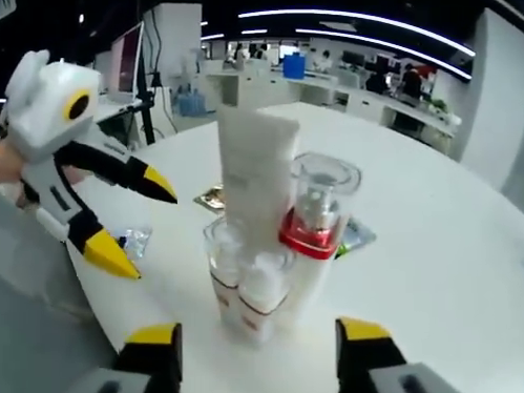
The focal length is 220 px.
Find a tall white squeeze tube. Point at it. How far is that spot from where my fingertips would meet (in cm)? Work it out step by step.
Where the fingertips would meet: at (277, 314), depth ≈ 12.8 cm
Tall white squeeze tube: at (257, 142), depth ≈ 11.9 cm
Ahead = object depth - fingertip depth = 11.9 - 12.8 = -0.9 cm
Right of the fingertips ≈ -1.2 cm
Down from the fingertips ≈ -10.2 cm
Total distance = √(ahead² + right² + down²) = √((-0.9)² + (-1.2)² + (-10.2)²) = 10.3 cm
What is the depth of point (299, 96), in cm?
254.4
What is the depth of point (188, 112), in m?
3.120
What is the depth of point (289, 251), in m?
0.130
